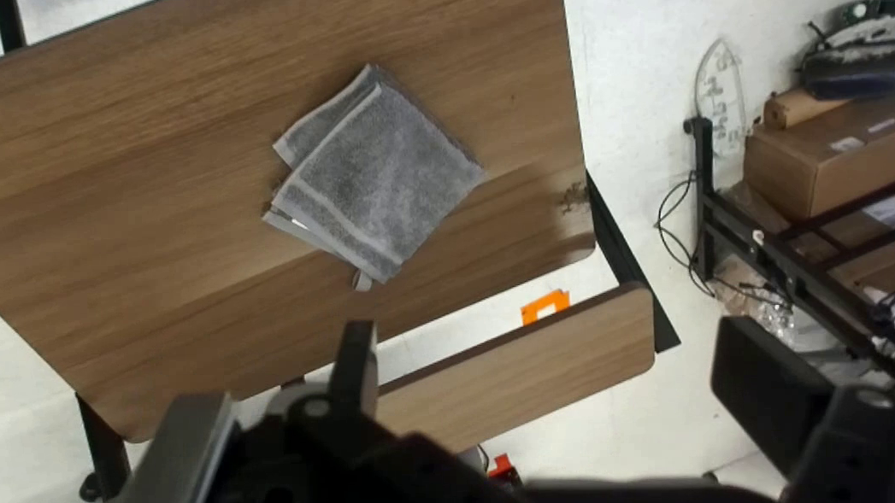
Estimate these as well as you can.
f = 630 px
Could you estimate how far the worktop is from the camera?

Roughly 581 millimetres

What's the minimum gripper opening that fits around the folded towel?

Roughly 187 millimetres

